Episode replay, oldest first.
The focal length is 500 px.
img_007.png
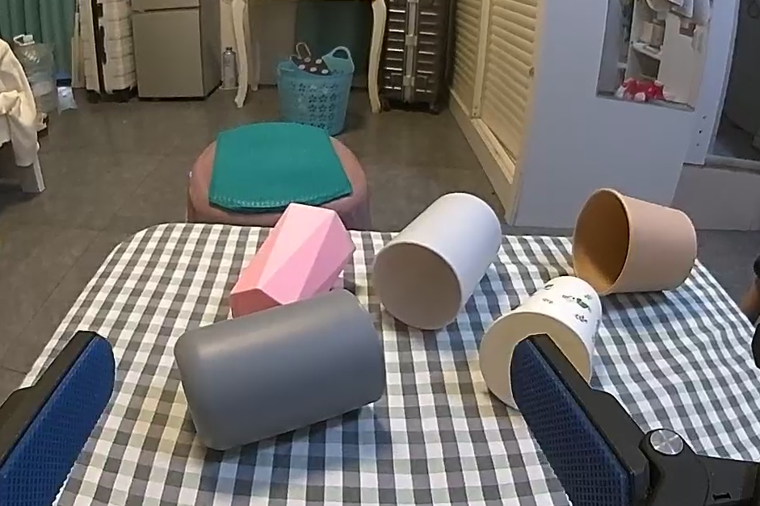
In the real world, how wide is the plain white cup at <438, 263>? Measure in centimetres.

6.4

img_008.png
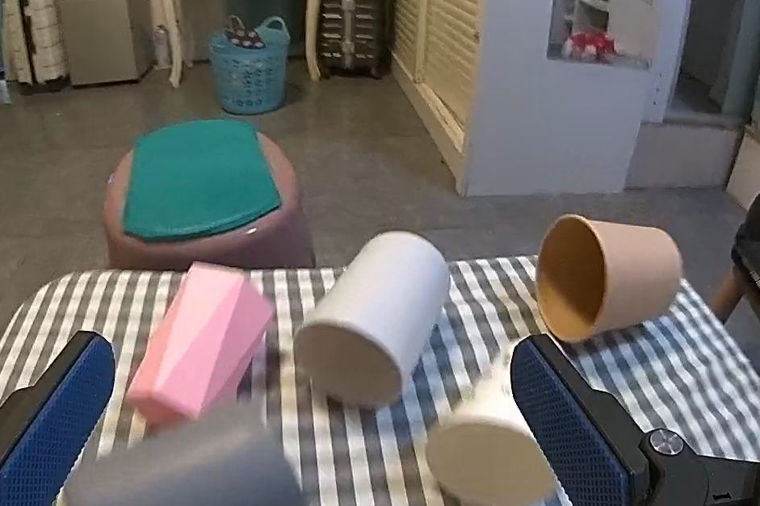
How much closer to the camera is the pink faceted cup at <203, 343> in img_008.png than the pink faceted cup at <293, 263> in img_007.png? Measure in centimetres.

6.5

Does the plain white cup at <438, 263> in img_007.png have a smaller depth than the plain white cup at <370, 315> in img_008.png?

no

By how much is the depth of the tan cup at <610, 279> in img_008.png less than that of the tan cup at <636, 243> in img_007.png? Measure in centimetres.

4.7

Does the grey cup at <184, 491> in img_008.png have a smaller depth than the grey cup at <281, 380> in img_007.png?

yes

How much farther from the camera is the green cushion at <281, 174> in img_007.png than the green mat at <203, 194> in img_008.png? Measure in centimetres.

9.5

